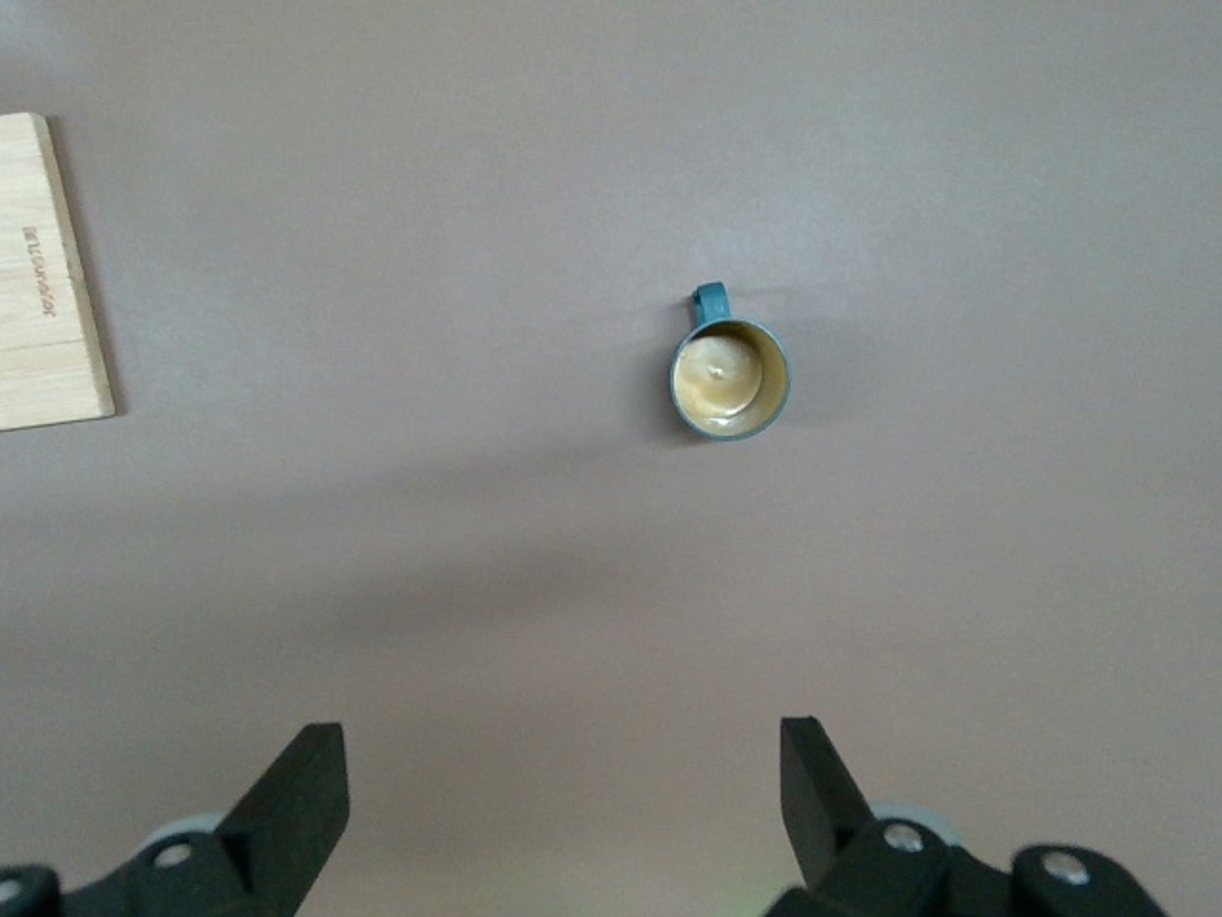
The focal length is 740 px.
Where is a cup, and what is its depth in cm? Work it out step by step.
Pixel: (728, 367)
Opposite edges: (687, 337), (771, 421)
Size in pixels = √((771 - 687)² + (421 - 337)²) = 119 px
Physical size ≈ 9.2 cm
Distance = focal length × physical size / size in pixels = 740 × 9.2 / 119 = 57.2 cm
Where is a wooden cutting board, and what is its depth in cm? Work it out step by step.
Pixel: (52, 373)
Opposite edges: (57, 169), (57, 423)
Size in pixels = 423 - 169 = 254 px
Physical size ≈ 20.3 cm
Distance = focal length × physical size / size in pixels = 740 × 20.3 / 254 = 59.1 cm
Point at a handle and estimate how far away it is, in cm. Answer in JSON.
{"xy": [711, 300], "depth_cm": 52.5}
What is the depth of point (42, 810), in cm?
68.1
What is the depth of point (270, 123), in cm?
57.2
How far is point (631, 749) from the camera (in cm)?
64.3
